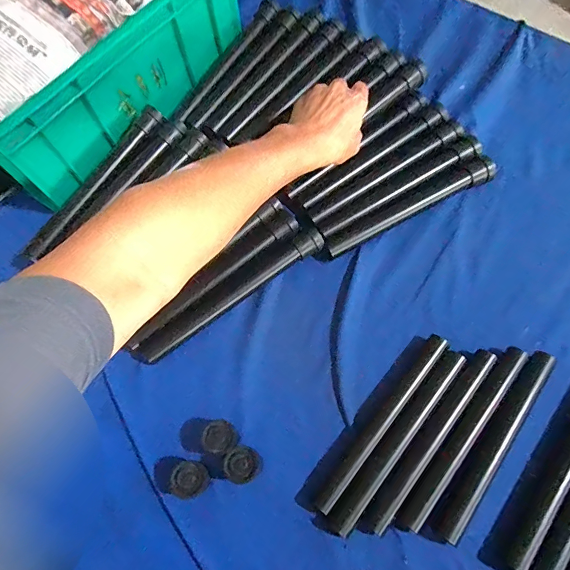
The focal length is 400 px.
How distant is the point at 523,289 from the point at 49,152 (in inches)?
23.08

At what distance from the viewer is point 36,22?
503 mm

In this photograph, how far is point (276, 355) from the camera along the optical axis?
0.464 meters

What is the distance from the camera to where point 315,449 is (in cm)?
42.3

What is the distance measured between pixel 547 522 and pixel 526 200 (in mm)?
378

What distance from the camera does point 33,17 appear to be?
0.502 m

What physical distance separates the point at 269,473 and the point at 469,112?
1.825 feet

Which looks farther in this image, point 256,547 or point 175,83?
point 175,83

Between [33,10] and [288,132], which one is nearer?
[288,132]

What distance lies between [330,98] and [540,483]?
455mm

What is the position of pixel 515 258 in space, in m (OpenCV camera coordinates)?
(0.288, -0.032, 0.488)

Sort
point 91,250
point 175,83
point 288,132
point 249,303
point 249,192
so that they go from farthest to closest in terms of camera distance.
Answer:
1. point 175,83
2. point 249,303
3. point 288,132
4. point 249,192
5. point 91,250

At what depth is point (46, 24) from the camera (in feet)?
1.661

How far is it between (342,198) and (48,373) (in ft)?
1.300

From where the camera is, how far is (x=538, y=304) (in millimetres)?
460

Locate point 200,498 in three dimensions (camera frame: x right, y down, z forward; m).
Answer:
(-0.087, 0.222, 0.410)

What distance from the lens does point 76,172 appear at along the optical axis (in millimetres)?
545

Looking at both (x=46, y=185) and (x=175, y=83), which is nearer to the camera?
(x=46, y=185)

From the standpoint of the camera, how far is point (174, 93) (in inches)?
23.50

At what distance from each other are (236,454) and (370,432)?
0.452ft

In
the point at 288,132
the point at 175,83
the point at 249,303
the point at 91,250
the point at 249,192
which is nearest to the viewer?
the point at 91,250

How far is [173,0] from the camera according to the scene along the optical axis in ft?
1.723

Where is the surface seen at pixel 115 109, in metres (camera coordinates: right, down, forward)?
(-0.216, -0.224, 0.547)
